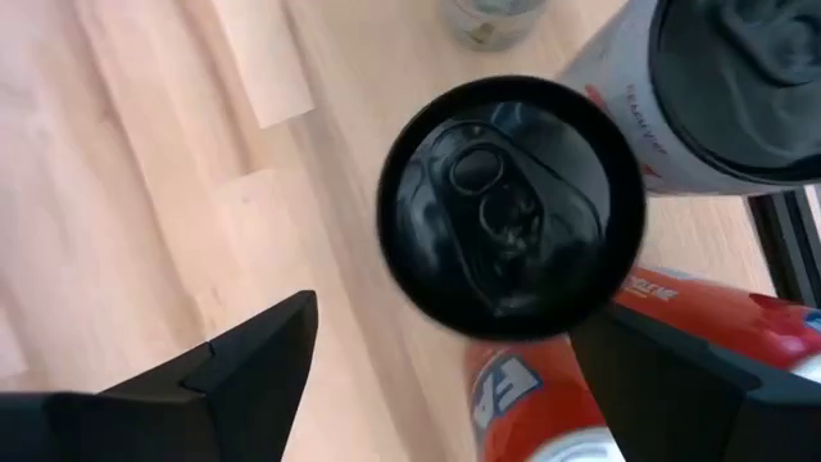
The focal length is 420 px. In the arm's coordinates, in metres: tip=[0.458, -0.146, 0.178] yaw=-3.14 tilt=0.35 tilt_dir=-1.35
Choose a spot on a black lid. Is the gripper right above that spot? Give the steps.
Black lid: at (511, 204)
Going straight down, the gripper lands at: (450, 304)
Error right in the image ≈ 0.011 m
Error up in the image ≈ 0.025 m
Image right, in the arm's axes = (cos(yaw), sin(yaw)) = (cos(-3.14), sin(-3.14)) = (-1.000, -0.002)
Image up, in the arm's axes = (-sin(yaw), cos(yaw)) = (0.002, -1.000)
Move = error right × image right + error up × image up = 0.011 × (-1.000, -0.002) + 0.025 × (0.002, -1.000) = (-0.011, -0.025) m
New position = tip + move = (0.458, -0.146) + (-0.011, -0.025) = (0.447, -0.171) m
Distance to move = √((-0.011)² + (-0.025)²) = 0.027 m
Lined up (within 0.02 m)? 0.027 ≥ 0.02, so no
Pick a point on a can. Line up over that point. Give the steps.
Can: at (697, 69)
Going straight down, the gripper lands at: (450, 304)
Error right in the image ≈ 0.048 m
Error up in the image ≈ 0.052 m
Image right, in the arm's axes = (cos(yaw), sin(yaw)) = (cos(-3.14), sin(-3.14)) = (-1.000, -0.002)
Image up, in the arm's axes = (-sin(yaw), cos(yaw)) = (0.002, -1.000)
Move = error right × image right + error up × image up = 0.048 × (-1.000, -0.002) + 0.052 × (0.002, -1.000) = (-0.048, -0.052) m
New position = tip + move = (0.458, -0.146) + (-0.048, -0.052) = (0.410, -0.198) m
Distance to move = √((-0.048)² + (-0.052)²) = 0.071 m
Lined up to begin with (within 0.02 m)? 0.071 ≥ 0.02, so no
